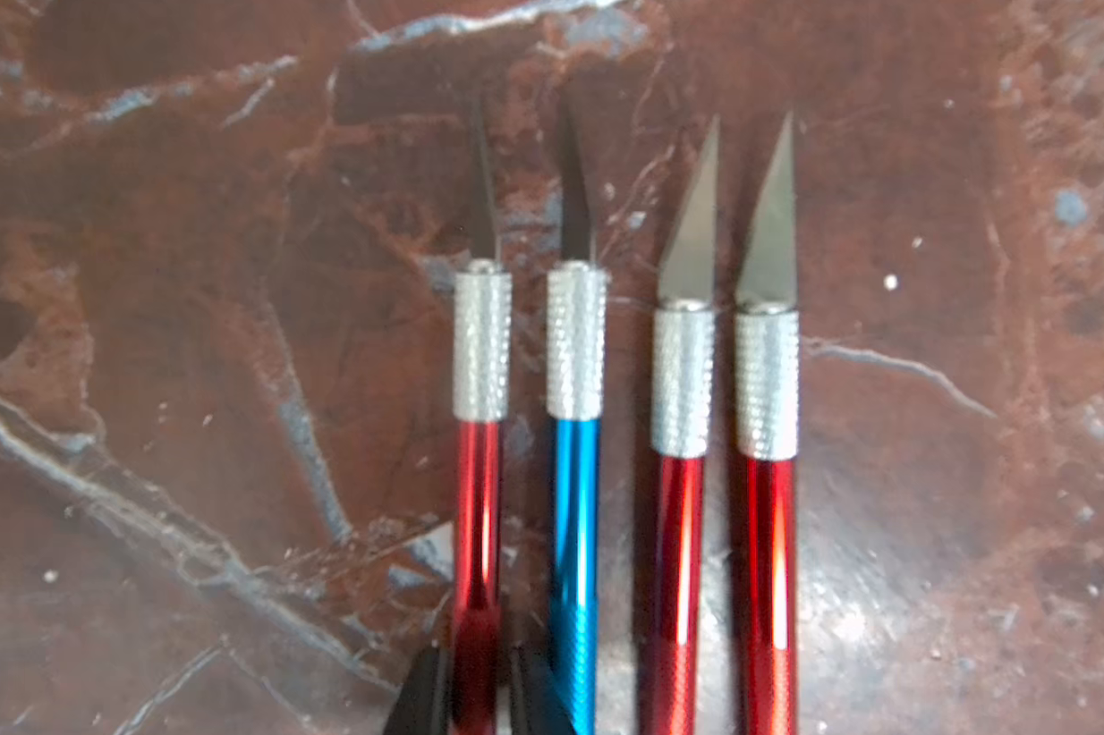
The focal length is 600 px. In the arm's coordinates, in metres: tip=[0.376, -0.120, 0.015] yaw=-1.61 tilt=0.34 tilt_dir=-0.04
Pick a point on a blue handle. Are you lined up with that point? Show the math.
Blue handle: pixel (574, 527)
Spot straight below the gripper: (478, 677)
Offset right in the image ≈ 0.014 m
Offset up in the image ≈ 0.024 m
Image right, in the arm's axes = (cos(yaw), sin(yaw)) = (cos(-1.61), sin(-1.61)) = (-0.039, -0.999)
Image up, in the arm's axes = (-sin(yaw), cos(yaw)) = (0.999, -0.039)
Move = offset right × image right + offset up × image up = 0.014 × (-0.039, -0.999) + 0.024 × (0.999, -0.039) = (0.023, -0.015) m
Goal = tip + move = (0.376, -0.120) + (0.023, -0.015) = (0.399, -0.135) m
Length of the move = √(0.023² + (-0.015)²) = 0.027 m
Lined up (within 0.02 m)? 0.027 ≥ 0.02, so no
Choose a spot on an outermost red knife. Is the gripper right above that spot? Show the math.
Outermost red knife: pixel (479, 510)
Spot straight below the gripper: (478, 677)
Offset right in the image ≈ 0.000 m
Offset up in the image ≈ 0.026 m
Image right, in the arm's axes = (cos(yaw), sin(yaw)) = (cos(-1.61), sin(-1.61)) = (-0.039, -0.999)
Image up, in the arm's axes = (-sin(yaw), cos(yaw)) = (0.999, -0.039)
Move = offset right × image right + offset up × image up = 0.000 × (-0.039, -0.999) + 0.026 × (0.999, -0.039) = (0.026, -0.001) m
Goal = tip + move = (0.376, -0.120) + (0.026, -0.001) = (0.402, -0.121) m
Length of the move = √(0.026² + (-0.001)²) = 0.026 m
Lined up (within 0.02 m)? 0.026 ≥ 0.02, so no
